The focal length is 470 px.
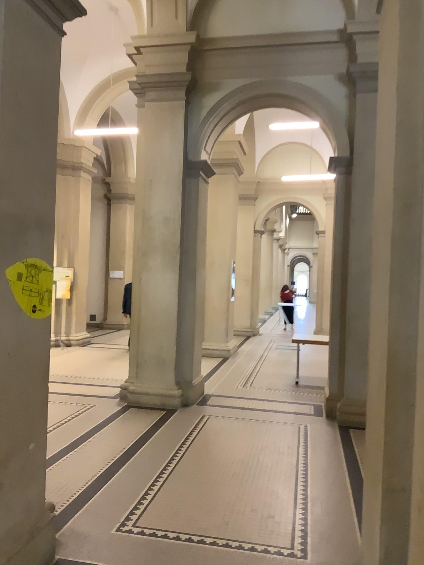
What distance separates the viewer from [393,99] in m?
1.85

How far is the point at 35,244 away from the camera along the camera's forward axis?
2438mm

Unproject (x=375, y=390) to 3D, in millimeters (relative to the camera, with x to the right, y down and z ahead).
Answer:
(660, 460, 1894)

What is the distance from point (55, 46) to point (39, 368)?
176 centimetres

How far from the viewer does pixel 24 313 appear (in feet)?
7.84

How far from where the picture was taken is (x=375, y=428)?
75.2 inches

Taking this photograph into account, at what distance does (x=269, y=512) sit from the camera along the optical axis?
3.36 metres

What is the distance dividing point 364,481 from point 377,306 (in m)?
0.85

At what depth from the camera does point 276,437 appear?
4.93 metres

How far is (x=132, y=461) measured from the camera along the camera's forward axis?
418 cm

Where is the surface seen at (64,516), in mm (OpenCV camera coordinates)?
(-998, 1630, 3197)

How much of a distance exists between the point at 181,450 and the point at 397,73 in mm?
3719

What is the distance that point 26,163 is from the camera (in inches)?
93.7

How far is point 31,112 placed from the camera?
241 cm

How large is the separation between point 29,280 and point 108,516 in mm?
1832

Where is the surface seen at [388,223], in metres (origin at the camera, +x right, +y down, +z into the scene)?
(0.70, -0.21, 1.86)

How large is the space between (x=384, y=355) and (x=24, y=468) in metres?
1.89

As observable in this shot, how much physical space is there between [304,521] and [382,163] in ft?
8.40
